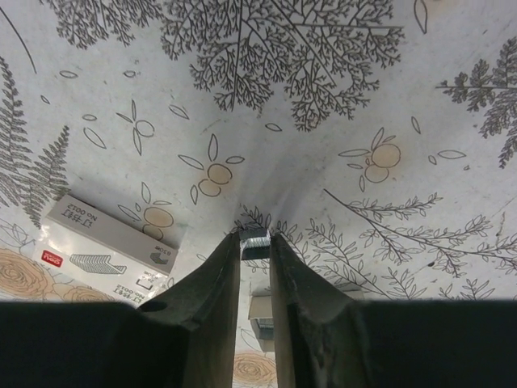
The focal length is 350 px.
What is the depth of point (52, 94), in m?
0.121
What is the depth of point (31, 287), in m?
0.190
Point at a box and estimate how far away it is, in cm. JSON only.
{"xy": [95, 250], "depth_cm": 14.3}
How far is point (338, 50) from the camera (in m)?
0.104
